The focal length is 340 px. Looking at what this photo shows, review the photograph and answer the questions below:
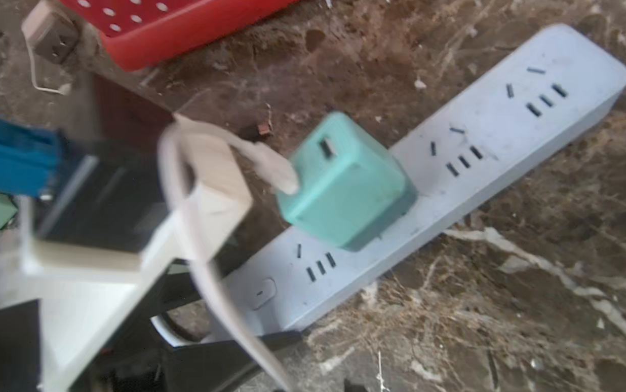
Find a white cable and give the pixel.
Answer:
(210, 277)

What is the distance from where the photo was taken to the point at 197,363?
0.433ft

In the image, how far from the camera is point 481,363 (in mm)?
165

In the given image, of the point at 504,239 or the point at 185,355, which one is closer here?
the point at 185,355

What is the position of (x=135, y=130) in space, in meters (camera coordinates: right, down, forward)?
(-0.041, -0.014, 0.079)

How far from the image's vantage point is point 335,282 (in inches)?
6.68

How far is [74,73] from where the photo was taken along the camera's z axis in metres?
0.352

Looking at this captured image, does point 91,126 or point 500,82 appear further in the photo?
point 500,82

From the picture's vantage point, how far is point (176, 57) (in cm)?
30.1

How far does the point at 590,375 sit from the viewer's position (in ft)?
0.490

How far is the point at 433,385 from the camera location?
170 mm

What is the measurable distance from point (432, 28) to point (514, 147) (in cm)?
10.3

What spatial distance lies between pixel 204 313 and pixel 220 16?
19.5cm

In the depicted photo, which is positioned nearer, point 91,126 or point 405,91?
point 91,126

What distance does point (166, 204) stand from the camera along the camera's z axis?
3.32 inches

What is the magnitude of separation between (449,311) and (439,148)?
79 millimetres

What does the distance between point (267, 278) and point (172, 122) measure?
0.112m

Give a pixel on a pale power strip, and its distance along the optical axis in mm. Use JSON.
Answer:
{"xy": [511, 119], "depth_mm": 158}

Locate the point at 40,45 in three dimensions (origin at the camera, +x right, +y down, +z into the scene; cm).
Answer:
(-26.7, -13.7, 34.2)

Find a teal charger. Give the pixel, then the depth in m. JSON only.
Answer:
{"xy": [343, 183], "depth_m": 0.127}
